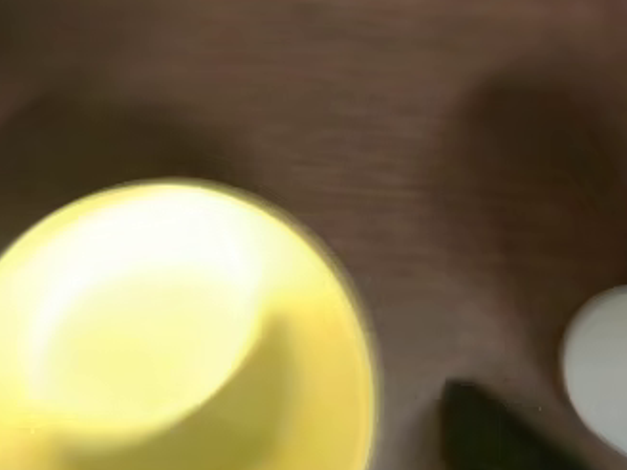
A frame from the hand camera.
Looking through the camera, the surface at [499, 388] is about 24.2cm away.
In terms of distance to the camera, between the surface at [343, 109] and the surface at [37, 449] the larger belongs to the surface at [343, 109].
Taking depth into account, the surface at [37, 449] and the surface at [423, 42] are 19.9cm apart.
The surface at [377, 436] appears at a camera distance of 23.1cm.
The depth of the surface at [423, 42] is 24.2cm.
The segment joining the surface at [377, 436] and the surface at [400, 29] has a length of 14.9cm.
